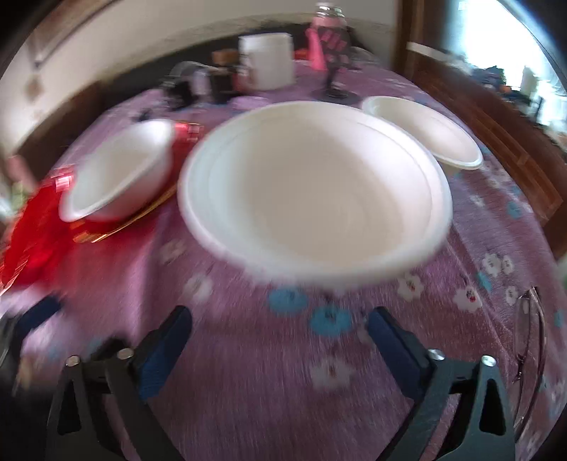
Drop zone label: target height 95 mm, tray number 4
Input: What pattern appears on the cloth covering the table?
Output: A floral pattern
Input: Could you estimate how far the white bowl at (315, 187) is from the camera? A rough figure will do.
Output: 150 mm
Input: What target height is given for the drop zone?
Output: 95 mm
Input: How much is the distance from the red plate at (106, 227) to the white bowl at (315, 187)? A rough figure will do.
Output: 192 mm
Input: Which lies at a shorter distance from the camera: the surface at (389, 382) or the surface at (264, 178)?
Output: The surface at (389, 382)
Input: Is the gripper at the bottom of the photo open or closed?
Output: The gripper is open.
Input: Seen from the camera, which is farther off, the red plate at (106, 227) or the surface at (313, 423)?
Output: The red plate at (106, 227)
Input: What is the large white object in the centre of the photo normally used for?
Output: Holding or serving food
